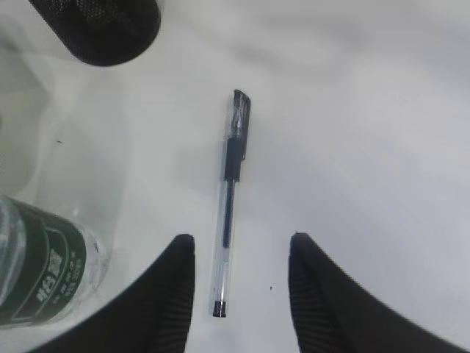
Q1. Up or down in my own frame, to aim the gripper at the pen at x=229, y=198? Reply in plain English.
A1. In the gripper's own frame, the vertical direction toward the pen at x=229, y=198 is down.

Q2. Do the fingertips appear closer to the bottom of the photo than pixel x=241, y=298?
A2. No.

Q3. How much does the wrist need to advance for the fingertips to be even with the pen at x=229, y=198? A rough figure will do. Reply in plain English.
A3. For the fingertips to be even with the pen at x=229, y=198, the arm must advance 11 centimetres.

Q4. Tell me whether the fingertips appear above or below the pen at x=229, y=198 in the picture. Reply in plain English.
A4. The fingertips appear below the pen at x=229, y=198 in the picture.

